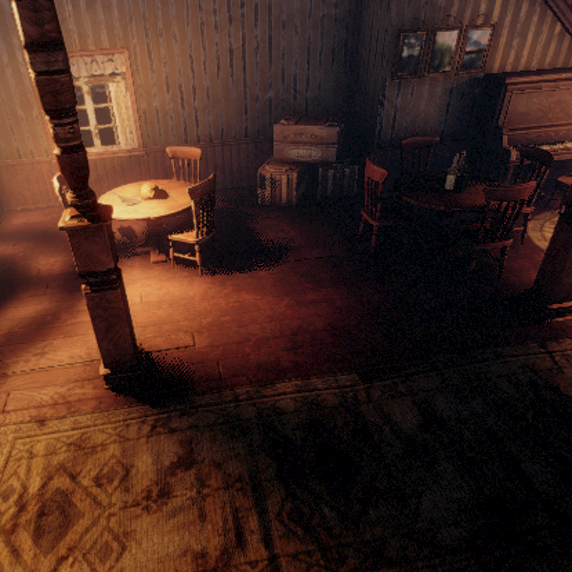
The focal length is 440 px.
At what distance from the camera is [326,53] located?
7809mm

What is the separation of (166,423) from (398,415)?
75.9 inches

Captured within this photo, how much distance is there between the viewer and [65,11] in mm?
6404

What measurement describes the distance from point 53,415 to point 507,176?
7160mm

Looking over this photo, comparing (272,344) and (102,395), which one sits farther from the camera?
(272,344)

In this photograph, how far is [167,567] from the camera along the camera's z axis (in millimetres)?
2646

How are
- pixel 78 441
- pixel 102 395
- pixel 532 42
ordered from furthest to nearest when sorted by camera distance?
pixel 532 42, pixel 102 395, pixel 78 441

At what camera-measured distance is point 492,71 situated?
24.4 ft

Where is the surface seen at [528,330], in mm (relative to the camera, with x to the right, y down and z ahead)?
(2435, 467, 4865)

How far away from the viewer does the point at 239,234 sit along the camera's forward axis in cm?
676

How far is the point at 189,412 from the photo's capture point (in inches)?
145

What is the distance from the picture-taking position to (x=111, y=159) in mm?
7621

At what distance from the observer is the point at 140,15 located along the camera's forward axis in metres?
6.72

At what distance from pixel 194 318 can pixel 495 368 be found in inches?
119

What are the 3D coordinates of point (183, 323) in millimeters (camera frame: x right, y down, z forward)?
(-1170, 425, 4806)

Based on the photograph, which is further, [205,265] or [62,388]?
[205,265]

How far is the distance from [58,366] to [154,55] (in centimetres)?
539

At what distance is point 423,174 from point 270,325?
3.36 m

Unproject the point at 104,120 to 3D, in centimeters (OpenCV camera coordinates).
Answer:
(-435, -391, 1010)

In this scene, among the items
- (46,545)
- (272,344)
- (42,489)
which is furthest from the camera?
(272,344)

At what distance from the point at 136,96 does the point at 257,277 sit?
4.09 metres

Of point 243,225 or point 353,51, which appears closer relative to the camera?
point 243,225

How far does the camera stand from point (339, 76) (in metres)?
8.07
